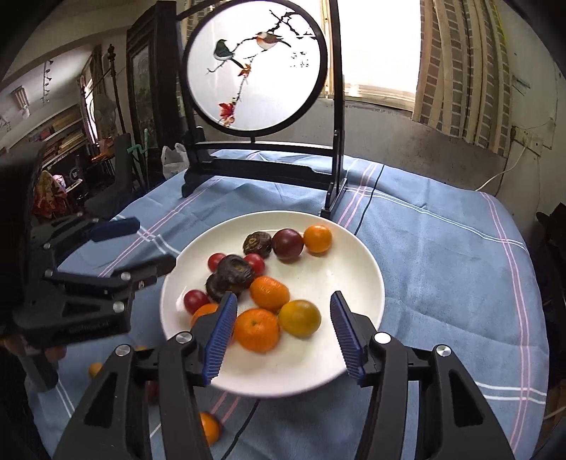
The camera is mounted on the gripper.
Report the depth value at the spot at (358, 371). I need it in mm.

About 67 mm

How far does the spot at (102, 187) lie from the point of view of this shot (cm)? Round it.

About 247 cm

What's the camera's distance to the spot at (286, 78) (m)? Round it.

About 0.29 m

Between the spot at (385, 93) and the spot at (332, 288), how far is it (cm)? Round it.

About 95 cm

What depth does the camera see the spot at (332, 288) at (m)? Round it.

About 0.25 m

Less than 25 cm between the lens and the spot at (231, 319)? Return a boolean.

True

